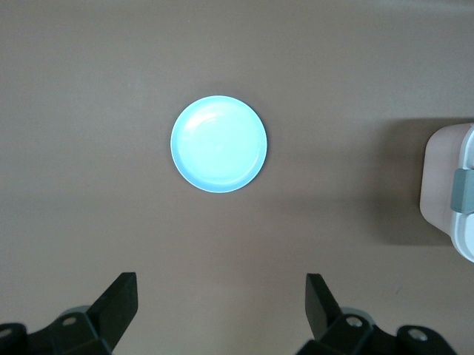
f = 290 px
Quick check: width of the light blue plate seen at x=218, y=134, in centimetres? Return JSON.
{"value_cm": 18.4}
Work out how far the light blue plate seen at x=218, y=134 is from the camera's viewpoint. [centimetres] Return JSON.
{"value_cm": 55.7}
